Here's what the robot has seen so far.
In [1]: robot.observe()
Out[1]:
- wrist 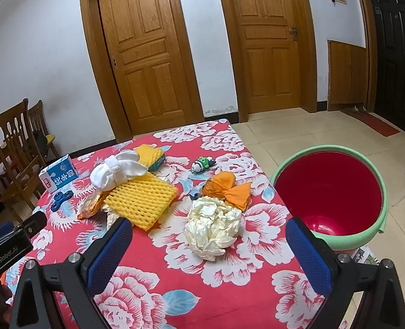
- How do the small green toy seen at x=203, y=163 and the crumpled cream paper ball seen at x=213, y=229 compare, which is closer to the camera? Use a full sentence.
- Comparing the small green toy seen at x=203, y=163 and the crumpled cream paper ball seen at x=213, y=229, the smaller distance from the camera belongs to the crumpled cream paper ball.
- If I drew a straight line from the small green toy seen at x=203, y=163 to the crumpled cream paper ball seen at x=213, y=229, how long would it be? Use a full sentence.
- The distance of the small green toy seen at x=203, y=163 from the crumpled cream paper ball seen at x=213, y=229 is about 15.9 cm.
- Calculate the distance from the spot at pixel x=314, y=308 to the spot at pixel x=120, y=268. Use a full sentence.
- The direct distance between the spot at pixel x=314, y=308 and the spot at pixel x=120, y=268 works out to 22.7 cm.
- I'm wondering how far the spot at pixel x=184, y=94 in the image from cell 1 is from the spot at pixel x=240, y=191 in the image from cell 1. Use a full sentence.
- The distance from the spot at pixel x=240, y=191 in the image from cell 1 to the spot at pixel x=184, y=94 in the image from cell 1 is 181.2 cm.
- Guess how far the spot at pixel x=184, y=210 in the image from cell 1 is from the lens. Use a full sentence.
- Relative to the camera, the spot at pixel x=184, y=210 in the image from cell 1 sits at a depth of 26.7 cm.
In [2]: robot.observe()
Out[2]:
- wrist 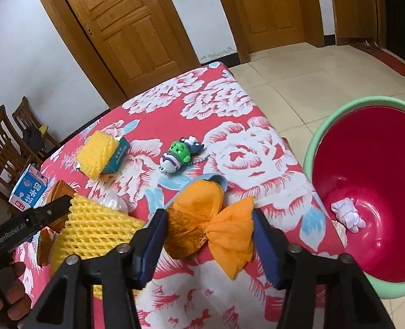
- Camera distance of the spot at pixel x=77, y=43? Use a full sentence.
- The range from the camera to the spot at pixel x=77, y=43 is 114.3 cm.
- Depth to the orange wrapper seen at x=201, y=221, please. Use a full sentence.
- In camera coordinates, the orange wrapper seen at x=201, y=221 has a depth of 12.4 cm.
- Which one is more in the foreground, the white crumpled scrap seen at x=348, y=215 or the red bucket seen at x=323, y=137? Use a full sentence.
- Of the white crumpled scrap seen at x=348, y=215 and the red bucket seen at x=323, y=137, nearest the camera position is the red bucket.
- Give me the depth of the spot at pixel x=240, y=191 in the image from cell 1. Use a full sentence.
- The depth of the spot at pixel x=240, y=191 in the image from cell 1 is 25.1 cm.
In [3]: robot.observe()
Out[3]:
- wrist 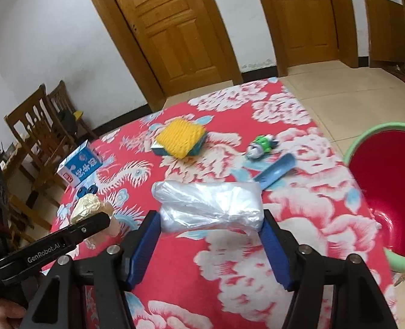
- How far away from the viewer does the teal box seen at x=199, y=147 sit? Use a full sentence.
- In this image, the depth of the teal box seen at x=199, y=147 is roughly 29.0 cm.
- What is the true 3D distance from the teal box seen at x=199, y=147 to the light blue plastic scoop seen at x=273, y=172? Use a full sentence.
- The teal box seen at x=199, y=147 and the light blue plastic scoop seen at x=273, y=172 sit about 12.8 cm from each other.
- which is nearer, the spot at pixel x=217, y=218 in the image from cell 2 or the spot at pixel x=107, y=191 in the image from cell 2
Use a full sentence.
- Of the spot at pixel x=217, y=218 in the image from cell 2 and the spot at pixel x=107, y=191 in the image from cell 2, nearest the camera position is the spot at pixel x=217, y=218 in the image from cell 2.
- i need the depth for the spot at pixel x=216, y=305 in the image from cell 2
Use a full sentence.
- Along the camera's viewing axis, the spot at pixel x=216, y=305 in the image from cell 2 is 9.7 cm out.
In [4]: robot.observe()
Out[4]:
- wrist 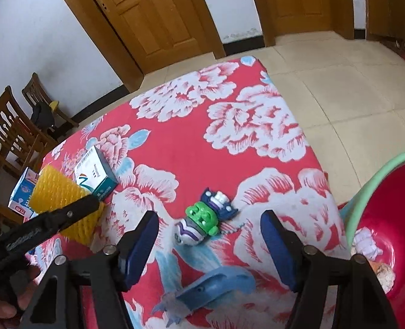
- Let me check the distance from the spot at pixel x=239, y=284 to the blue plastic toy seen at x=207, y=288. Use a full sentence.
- Going straight from the spot at pixel x=239, y=284 to the blue plastic toy seen at x=207, y=288 covers 2.5 cm.
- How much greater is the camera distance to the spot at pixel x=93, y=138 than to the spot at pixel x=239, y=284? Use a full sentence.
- The range offset of the spot at pixel x=93, y=138 beyond the spot at pixel x=239, y=284 is 20.2 cm.
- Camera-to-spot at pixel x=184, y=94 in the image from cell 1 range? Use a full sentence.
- The range from the camera to the spot at pixel x=184, y=94 in the image from cell 1 is 186.7 cm.
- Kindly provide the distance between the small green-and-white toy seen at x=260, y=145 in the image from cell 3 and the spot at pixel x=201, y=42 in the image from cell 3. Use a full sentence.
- The spot at pixel x=201, y=42 in the image from cell 3 lies at a distance from the small green-and-white toy seen at x=260, y=145 in the image from cell 3 of about 175.6 cm.
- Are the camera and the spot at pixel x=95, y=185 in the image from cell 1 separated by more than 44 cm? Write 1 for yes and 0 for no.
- 0
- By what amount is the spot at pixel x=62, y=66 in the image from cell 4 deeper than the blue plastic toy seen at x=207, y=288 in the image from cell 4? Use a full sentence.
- Depth-wise, the spot at pixel x=62, y=66 in the image from cell 4 exceeds the blue plastic toy seen at x=207, y=288 in the image from cell 4 by 116.9 cm.
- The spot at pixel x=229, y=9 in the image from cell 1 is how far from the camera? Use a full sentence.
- The spot at pixel x=229, y=9 in the image from cell 1 is at a depth of 125.5 cm.
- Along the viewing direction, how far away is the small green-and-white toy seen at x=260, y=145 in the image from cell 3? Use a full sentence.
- The camera depth at the small green-and-white toy seen at x=260, y=145 in the image from cell 3 is 22.5 cm.
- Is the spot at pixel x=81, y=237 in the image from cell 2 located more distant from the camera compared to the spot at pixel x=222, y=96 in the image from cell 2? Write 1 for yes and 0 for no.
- 0
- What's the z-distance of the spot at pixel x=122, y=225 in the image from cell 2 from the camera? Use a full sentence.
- In camera coordinates, the spot at pixel x=122, y=225 in the image from cell 2 has a depth of 13.3 cm.
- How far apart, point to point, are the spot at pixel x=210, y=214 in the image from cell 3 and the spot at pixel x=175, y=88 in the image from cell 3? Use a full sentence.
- The straight-line distance between the spot at pixel x=210, y=214 in the image from cell 3 and the spot at pixel x=175, y=88 in the image from cell 3 is 209.2 cm.
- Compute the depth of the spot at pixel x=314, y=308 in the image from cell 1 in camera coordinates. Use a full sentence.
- The estimated depth of the spot at pixel x=314, y=308 in the image from cell 1 from the camera is 11.1 cm.
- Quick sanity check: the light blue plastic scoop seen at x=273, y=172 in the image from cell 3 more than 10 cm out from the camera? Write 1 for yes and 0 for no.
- 1
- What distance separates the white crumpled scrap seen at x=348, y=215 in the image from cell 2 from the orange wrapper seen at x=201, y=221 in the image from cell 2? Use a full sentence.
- The orange wrapper seen at x=201, y=221 in the image from cell 2 lies at a distance from the white crumpled scrap seen at x=348, y=215 in the image from cell 2 of about 34.2 cm.
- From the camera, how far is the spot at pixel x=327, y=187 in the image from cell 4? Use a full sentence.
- The range from the camera to the spot at pixel x=327, y=187 in the image from cell 4 is 11.7 cm.
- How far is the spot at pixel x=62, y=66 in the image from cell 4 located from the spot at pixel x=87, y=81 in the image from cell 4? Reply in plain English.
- Straight-line distance, the spot at pixel x=62, y=66 in the image from cell 4 to the spot at pixel x=87, y=81 in the image from cell 4: 34.9 cm.
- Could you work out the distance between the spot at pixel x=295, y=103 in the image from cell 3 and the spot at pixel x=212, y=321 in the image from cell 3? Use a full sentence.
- Going straight from the spot at pixel x=295, y=103 in the image from cell 3 to the spot at pixel x=212, y=321 in the image from cell 3 covers 33.8 cm.
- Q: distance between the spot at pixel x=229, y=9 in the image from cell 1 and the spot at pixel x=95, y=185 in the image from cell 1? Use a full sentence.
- Going straight from the spot at pixel x=229, y=9 in the image from cell 1 to the spot at pixel x=95, y=185 in the image from cell 1 covers 182.9 cm.
